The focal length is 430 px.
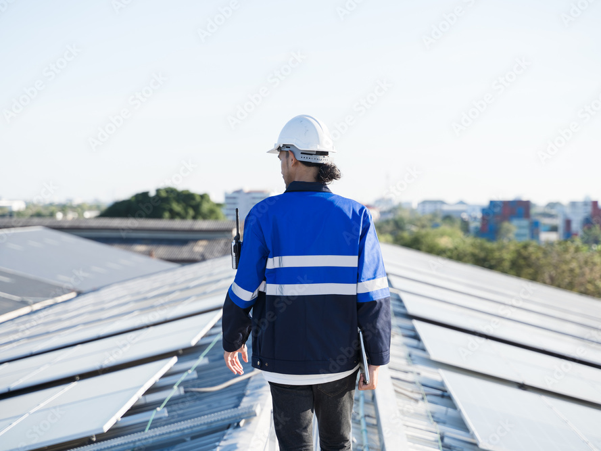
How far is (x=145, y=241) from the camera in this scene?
27.0 metres

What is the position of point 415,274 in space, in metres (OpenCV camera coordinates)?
(2.21, 0.95, 8.29)

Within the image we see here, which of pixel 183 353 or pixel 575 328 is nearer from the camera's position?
pixel 183 353

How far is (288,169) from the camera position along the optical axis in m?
2.18

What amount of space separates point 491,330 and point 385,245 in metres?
11.9

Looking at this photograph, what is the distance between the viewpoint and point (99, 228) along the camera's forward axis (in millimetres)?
27275

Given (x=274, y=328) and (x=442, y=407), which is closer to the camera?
(x=274, y=328)

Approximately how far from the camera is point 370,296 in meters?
1.99

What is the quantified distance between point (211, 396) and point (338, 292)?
1.60 meters

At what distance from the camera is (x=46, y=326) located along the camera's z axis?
275 inches

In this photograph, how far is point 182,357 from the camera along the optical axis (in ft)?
11.7

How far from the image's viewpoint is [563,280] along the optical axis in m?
19.9

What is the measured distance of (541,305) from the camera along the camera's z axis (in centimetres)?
776

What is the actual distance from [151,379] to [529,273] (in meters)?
22.7

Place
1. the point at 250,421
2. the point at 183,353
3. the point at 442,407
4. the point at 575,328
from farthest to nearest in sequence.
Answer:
the point at 575,328, the point at 183,353, the point at 442,407, the point at 250,421

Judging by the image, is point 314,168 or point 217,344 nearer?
point 314,168

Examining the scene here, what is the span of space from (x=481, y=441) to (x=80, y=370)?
119 inches

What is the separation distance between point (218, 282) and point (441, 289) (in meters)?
3.62

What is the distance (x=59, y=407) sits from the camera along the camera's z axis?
287 centimetres

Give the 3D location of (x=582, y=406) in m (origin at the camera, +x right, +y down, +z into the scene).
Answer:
(1.97, 1.26, 2.99)

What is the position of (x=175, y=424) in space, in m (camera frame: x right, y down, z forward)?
(-0.76, 1.21, 2.64)

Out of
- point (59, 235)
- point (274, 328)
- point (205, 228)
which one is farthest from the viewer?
point (205, 228)

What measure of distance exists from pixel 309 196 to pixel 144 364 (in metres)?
2.14
